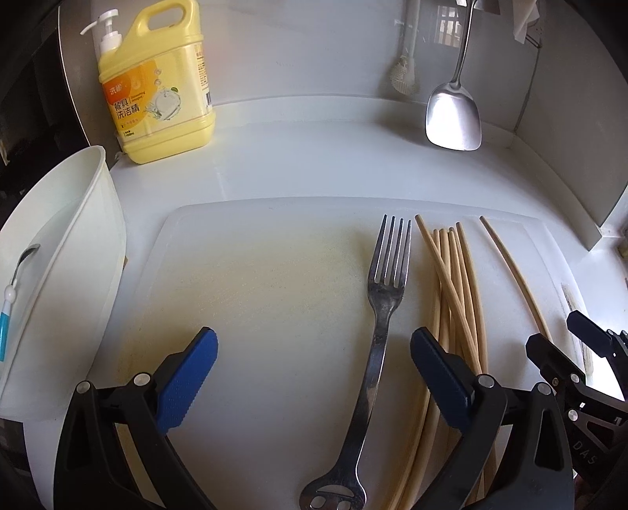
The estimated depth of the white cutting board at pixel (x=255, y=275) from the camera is 13.8 centimeters.
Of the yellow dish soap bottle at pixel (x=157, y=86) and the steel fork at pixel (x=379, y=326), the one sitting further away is the yellow dish soap bottle.
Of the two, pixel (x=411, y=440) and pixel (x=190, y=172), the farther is pixel (x=190, y=172).
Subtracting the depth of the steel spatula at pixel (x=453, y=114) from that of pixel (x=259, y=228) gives -6.9 centimeters.
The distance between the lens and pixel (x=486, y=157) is 27.4 centimeters.
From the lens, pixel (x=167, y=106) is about 19.5 centimeters away.
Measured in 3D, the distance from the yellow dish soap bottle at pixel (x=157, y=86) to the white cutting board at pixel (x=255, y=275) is 25.0 centimeters.
